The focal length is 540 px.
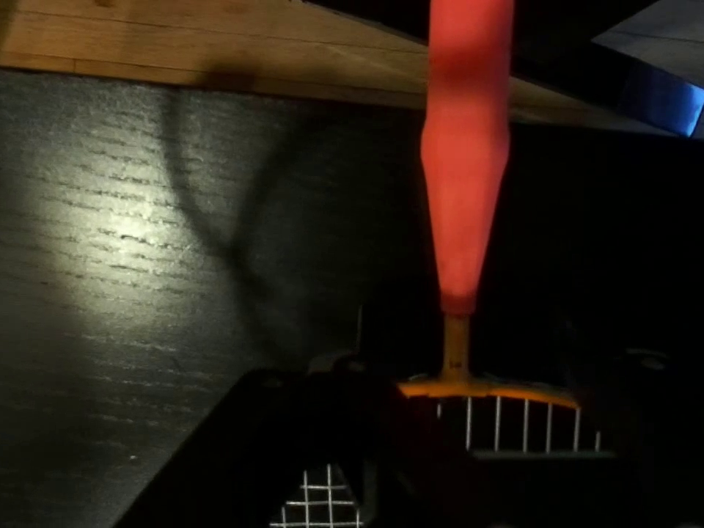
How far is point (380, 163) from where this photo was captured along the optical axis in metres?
0.18

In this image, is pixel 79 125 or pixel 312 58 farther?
pixel 312 58

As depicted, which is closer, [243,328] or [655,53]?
[243,328]

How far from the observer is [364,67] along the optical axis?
0.90 m

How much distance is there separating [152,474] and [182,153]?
0.12m

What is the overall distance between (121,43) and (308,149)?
34.20 inches

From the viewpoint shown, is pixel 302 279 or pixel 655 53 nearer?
pixel 302 279

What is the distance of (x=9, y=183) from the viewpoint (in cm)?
18.8

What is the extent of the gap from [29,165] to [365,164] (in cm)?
11.3

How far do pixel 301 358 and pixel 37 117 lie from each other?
0.12 meters

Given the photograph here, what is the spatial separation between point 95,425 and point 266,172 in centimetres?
11.3

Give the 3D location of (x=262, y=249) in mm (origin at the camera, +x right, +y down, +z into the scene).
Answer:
(-31, -5, 189)

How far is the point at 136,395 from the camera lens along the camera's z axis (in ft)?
0.66

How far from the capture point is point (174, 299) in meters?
0.19

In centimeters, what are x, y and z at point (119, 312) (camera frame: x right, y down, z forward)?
(-8.2, 1.7, 19.5)

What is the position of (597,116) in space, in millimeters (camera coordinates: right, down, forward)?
(396, -239, 854)

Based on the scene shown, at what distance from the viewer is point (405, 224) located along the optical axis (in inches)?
7.31

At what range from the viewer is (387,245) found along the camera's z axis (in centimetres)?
18.7

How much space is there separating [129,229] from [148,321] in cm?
3.3

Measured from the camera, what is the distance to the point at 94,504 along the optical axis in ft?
0.68

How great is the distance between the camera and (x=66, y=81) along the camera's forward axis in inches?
7.12
